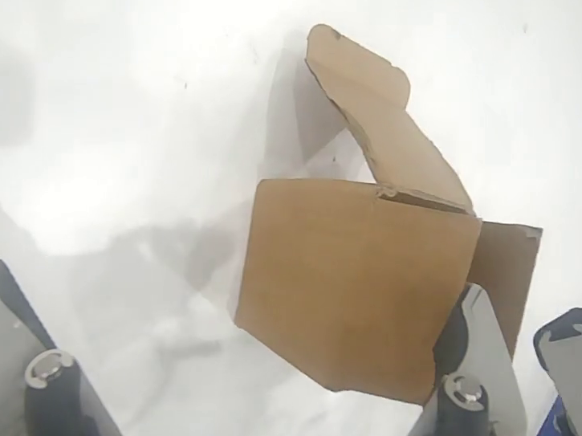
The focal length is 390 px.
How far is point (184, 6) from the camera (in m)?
0.17
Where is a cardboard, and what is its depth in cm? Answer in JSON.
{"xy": [356, 276], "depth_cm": 14.3}
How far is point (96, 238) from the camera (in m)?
0.17
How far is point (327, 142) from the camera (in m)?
0.23
